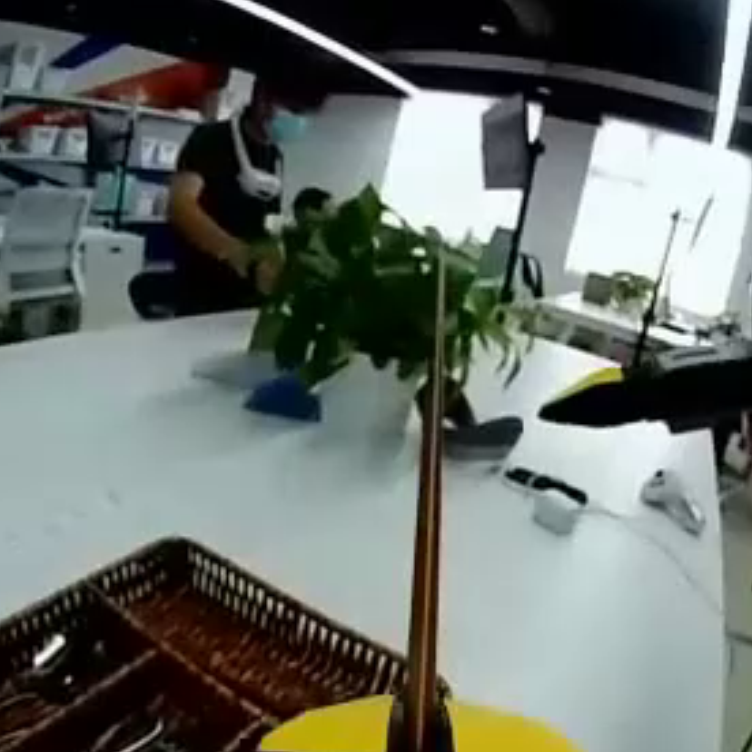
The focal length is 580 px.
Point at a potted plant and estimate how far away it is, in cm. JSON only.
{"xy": [352, 292], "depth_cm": 68.6}
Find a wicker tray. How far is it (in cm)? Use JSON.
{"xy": [208, 652], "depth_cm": 37.8}
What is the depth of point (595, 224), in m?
5.160
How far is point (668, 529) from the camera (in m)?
0.742
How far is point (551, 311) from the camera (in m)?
3.301
